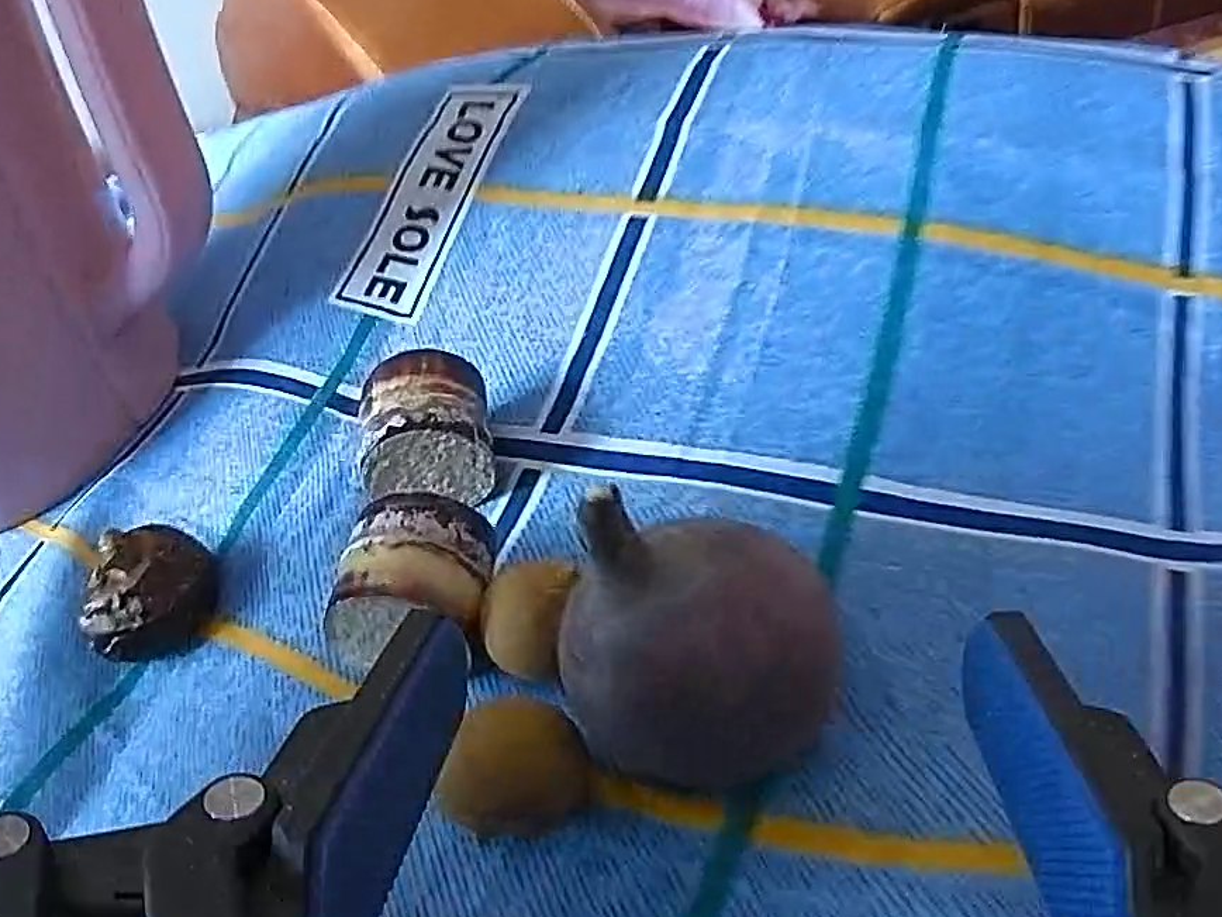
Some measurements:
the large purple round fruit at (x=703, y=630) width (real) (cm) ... 4.6
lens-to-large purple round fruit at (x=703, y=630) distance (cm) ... 12.8
